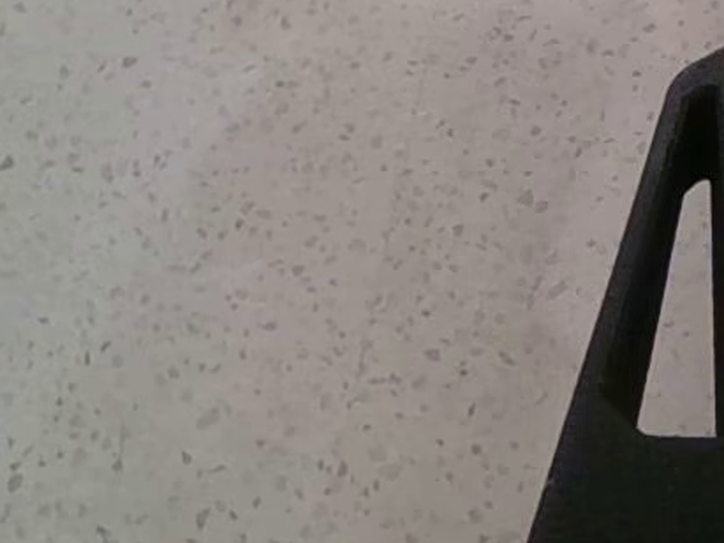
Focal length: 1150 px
The distance from the camera to point 391,67 comes out to 12.0 inches.
The camera is separated from point 369,71 by 12.0 inches.
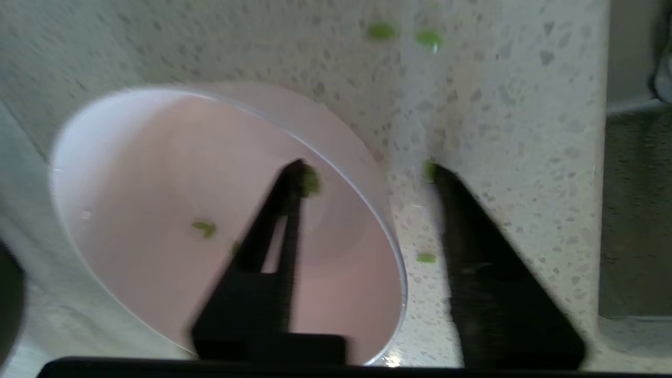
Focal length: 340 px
The distance from the camera to point 61,246 comes out to 8.5 inches.
The camera is separated from point 423,164 by 5.3 inches.
